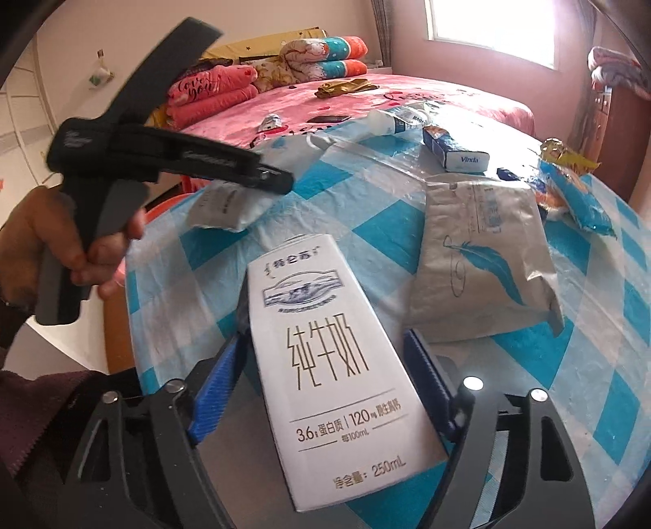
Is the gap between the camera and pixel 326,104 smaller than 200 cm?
yes
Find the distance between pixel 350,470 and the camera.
0.061 m
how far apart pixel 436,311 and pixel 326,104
1.057 m
